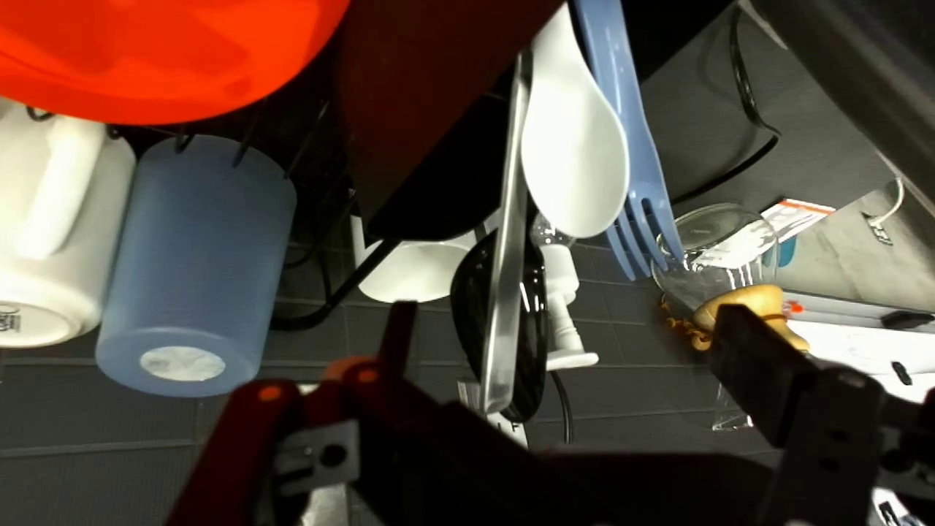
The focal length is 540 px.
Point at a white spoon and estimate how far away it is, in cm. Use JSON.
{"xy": [575, 159], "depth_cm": 15.7}
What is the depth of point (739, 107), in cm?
43.6
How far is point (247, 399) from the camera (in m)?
0.102
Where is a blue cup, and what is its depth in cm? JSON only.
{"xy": [209, 209], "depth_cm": 26.8}
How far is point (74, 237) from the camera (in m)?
0.235
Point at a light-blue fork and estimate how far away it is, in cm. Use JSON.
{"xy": [602, 23], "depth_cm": 15.6}
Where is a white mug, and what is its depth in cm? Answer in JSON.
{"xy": [66, 166], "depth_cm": 22.5}
